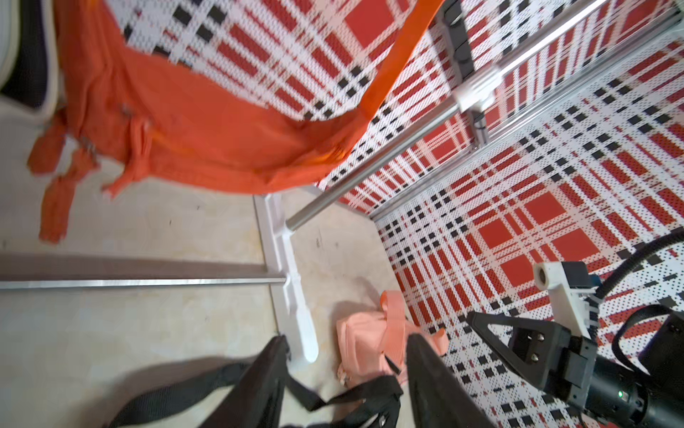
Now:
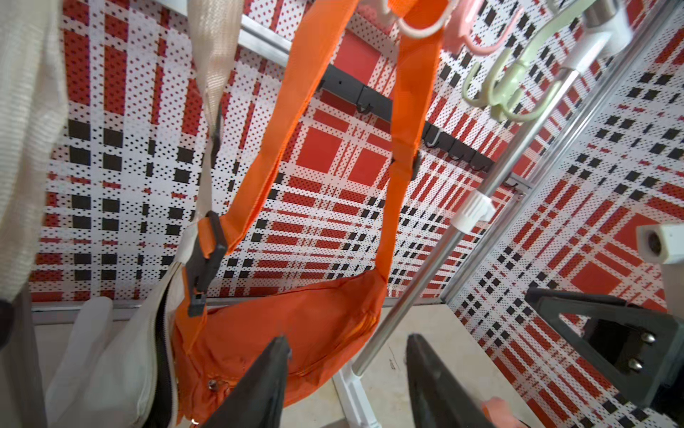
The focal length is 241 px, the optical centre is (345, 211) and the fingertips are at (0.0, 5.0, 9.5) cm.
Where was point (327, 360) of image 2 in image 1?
[281, 169]
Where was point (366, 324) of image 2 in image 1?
[331, 156]
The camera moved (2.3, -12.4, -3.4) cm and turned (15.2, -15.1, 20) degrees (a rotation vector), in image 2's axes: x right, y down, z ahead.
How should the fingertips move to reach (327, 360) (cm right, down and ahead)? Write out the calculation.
Match in image 1: (281, 169)
Lens distortion: small, but non-square pixels can throw off triangulation
Depth: about 27.7 cm
Right of the camera: about -2.1 cm
Down from the camera: about 16.1 cm
Offset = (right, down, depth) - fingertips = (-2.1, 16.1, 27.7) - (0.0, 5.0, 9.5) = (-2.1, 11.1, 18.2) cm
Between the fingers? no
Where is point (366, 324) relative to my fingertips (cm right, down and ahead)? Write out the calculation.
Match in image 1: (331, 156)
Lens distortion: small, but non-square pixels can throw off triangulation
Depth: about 30.7 cm
Right of the camera: about 2.6 cm
Down from the camera: about 13.4 cm
Offset = (right, down, depth) - fingertips = (2.6, 13.4, 30.7) - (0.0, 5.0, 9.5) = (2.6, 8.4, 21.2) cm
Between the fingers? no
